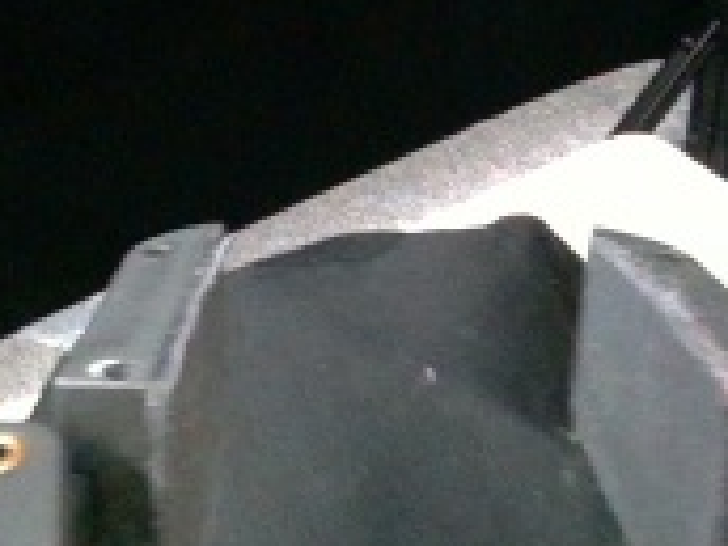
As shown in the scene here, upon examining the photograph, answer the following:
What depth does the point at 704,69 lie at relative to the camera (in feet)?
4.770

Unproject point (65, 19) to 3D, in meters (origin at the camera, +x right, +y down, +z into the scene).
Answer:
(-0.340, -0.289, 1.015)

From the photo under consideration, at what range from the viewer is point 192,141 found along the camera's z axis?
1194 millimetres

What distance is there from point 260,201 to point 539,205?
780 mm

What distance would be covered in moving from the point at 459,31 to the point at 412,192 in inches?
9.97

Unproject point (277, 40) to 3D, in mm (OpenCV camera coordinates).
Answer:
(-112, -298, 1160)

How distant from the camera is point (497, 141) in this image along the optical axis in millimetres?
1482

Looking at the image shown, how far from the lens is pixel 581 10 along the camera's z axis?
135.9 cm

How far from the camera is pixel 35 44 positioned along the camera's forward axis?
1015 mm

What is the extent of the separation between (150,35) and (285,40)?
17.9 centimetres

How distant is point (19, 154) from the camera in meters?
1.087

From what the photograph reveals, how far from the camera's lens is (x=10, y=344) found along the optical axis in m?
1.240

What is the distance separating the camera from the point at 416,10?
123.2cm

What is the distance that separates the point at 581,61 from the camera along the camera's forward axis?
1.423 metres

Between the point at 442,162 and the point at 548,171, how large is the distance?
2.857 feet

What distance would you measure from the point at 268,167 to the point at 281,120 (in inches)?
2.91

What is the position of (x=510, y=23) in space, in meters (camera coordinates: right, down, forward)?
(0.208, -0.359, 1.316)
